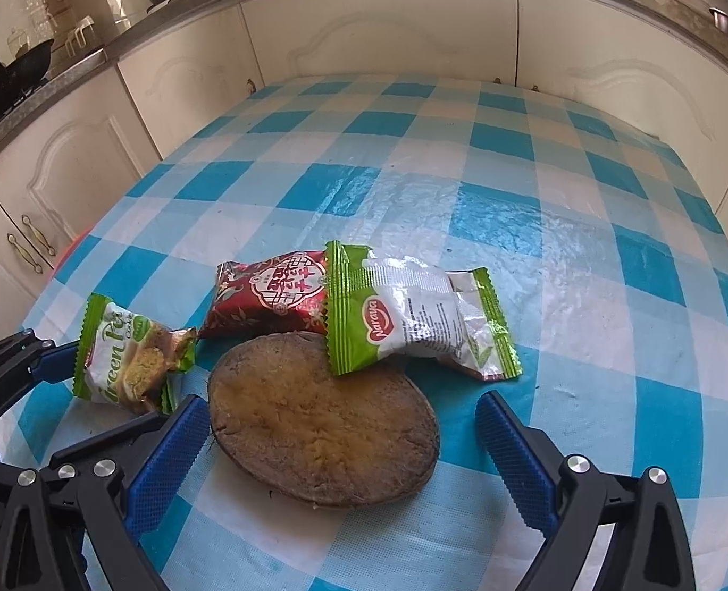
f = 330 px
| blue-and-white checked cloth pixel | (x=528, y=177) |
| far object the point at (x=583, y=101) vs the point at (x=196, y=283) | The point at (x=583, y=101) |
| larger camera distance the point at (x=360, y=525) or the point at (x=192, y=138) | The point at (x=192, y=138) |
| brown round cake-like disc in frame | Yes |
